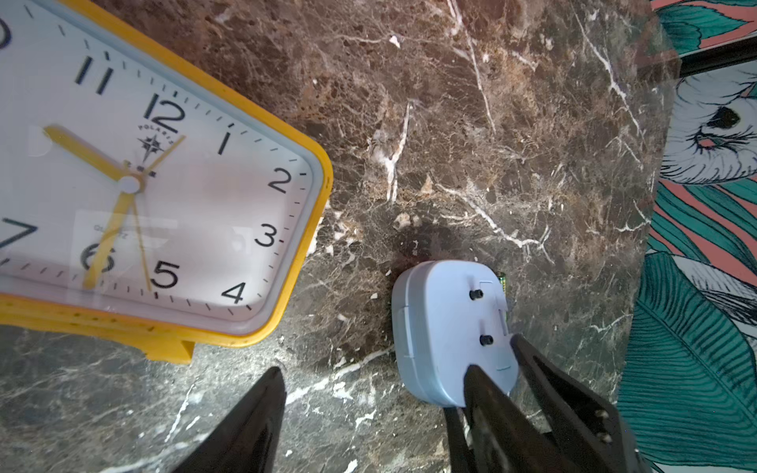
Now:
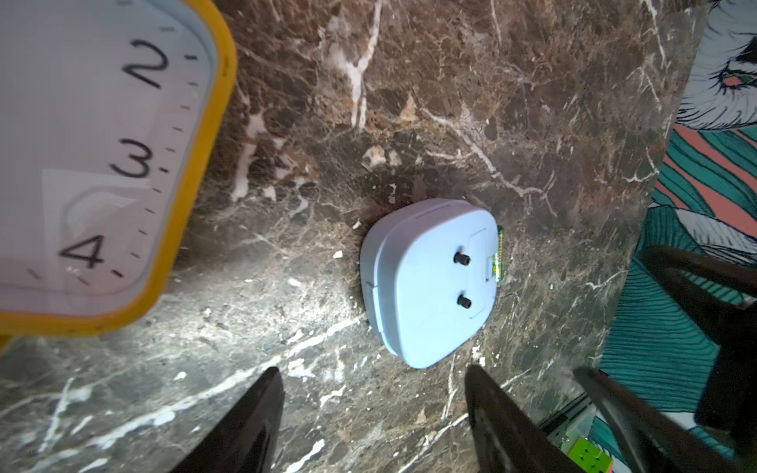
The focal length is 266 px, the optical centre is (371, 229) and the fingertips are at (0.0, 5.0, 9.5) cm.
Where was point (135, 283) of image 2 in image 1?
[258, 313]
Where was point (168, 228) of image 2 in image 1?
[287, 278]
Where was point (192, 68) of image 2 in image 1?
[303, 180]
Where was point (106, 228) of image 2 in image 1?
[247, 278]
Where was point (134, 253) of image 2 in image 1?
[259, 294]
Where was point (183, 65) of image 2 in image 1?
[298, 178]
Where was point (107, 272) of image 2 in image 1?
[243, 306]
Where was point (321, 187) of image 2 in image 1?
[364, 244]
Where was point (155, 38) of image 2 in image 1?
[286, 165]
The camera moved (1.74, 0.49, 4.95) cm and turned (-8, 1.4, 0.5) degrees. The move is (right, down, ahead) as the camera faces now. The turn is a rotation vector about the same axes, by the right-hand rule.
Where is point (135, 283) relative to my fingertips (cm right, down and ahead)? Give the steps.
Match in image 1: (258, 313)
Lens distortion: small
Corrected for the turn = (258, 313) rotated by (8, -1.4, -0.5) degrees = (255, 275)
Parallax in x = 255 − 135 = 120 px
Pixels from centre = 255 − 371 = -116 px
Depth = (focal length × move right − pixels from centre × move ahead) / parallax = (266 × 1.74 − (-116) × 4.95) / 120 = (462.84 − (-574.2)) / 120 = 1037.04 / 120 = 8.6 cm
Right of the camera ≈ -7.6 cm
Down from the camera ≈ 1.6 cm
Offset = (right, down, depth) − fingertips = (-7.6, 1.6, 8.6) − (0.0, 5.0, 9.5) = (-7.6, -3.4, -0.9) cm
Between the fingers? no
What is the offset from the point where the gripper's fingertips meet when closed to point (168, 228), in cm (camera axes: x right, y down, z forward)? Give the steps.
Match in image 1: (287, 278)
Lens distortion: small
Corrected for the turn = (287, 278) rotated by (8, -1.4, -0.5) degrees = (281, 241)
Parallax in x = 281 − 168 = 113 px
Pixels from centre = 281 − 371 = -90 px
Depth = (focal length × move right − pixels from centre × move ahead) / parallax = (266 × 1.74 − (-90) × 4.95) / 113 = (462.84 − (-445.5)) / 113 = 908.34 / 113 = 8.0 cm
Right of the camera = (x − centre x) × depth / focal length = (168 − 371) × 8.0 / 266 = -6.1 cm
Down from the camera = (y − centre y) × depth / focal length = (228 − 229) × 8.0 / 266 = 0.0 cm
Offset = (right, down, depth) − fingertips = (-6.1, 0.0, 8.0) − (0.0, 5.0, 9.5) = (-6.1, -5.0, -1.5) cm
Between the fingers? no
